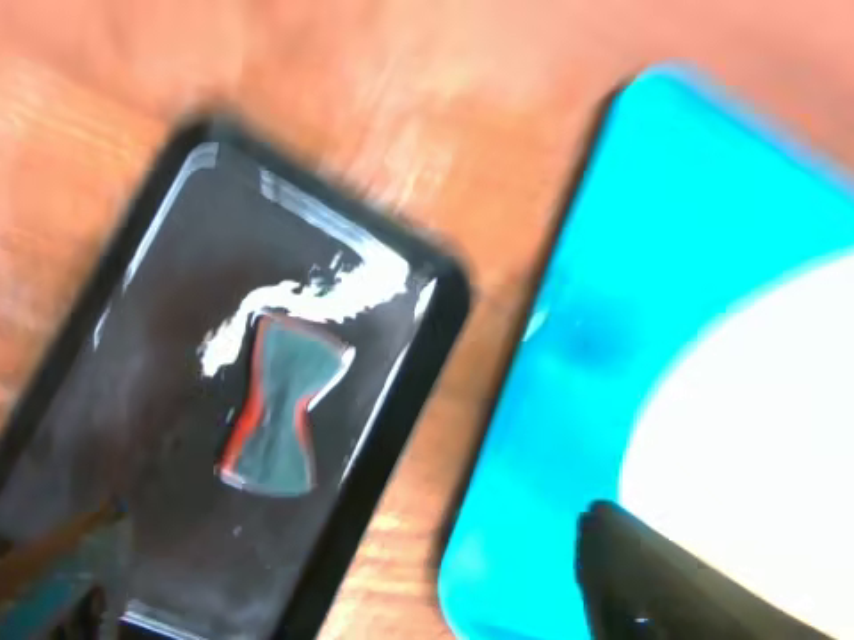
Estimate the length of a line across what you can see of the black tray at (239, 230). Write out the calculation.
Physical size ~ 19.9 cm
Opposite edges: (53, 342), (365, 522)
Size in pixels = sqrt((365 - 53)**2 + (522 - 342)**2) = 360 px
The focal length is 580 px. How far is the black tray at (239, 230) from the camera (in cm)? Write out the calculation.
Distance = focal length * physical size / size in pixels = 580 * 19.9 / 360 = 32.1 cm
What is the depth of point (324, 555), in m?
0.34
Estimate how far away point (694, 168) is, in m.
0.42
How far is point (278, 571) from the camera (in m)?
0.33
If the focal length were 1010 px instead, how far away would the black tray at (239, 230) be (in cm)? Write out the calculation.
Distance = focal length * physical size / size in pixels = 1010 * 19.9 / 360 = 55.8 cm
